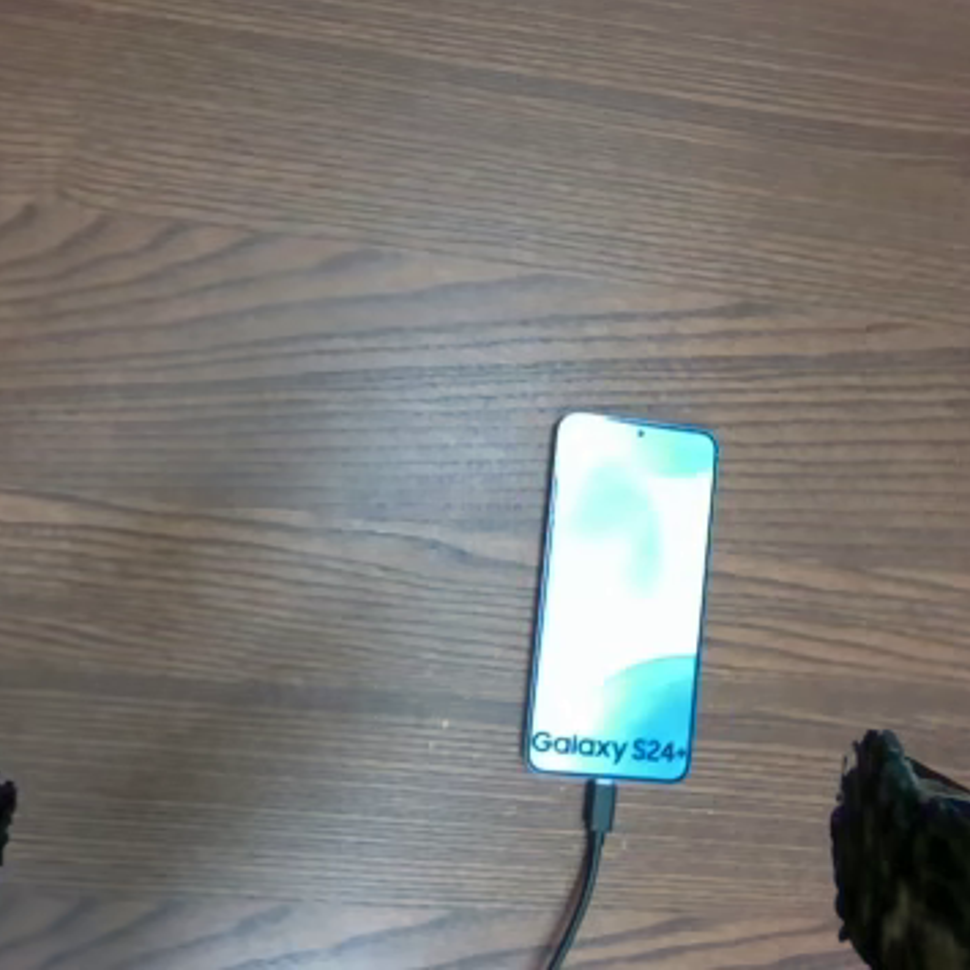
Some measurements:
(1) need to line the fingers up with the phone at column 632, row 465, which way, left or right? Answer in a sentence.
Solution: It's right for the phone at column 632, row 465.
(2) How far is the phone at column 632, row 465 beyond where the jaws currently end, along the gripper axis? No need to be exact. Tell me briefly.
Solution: Roughly 0.29 m ahead of the tips.
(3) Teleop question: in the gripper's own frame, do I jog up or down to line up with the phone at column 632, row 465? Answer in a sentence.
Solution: The gripper should go down.
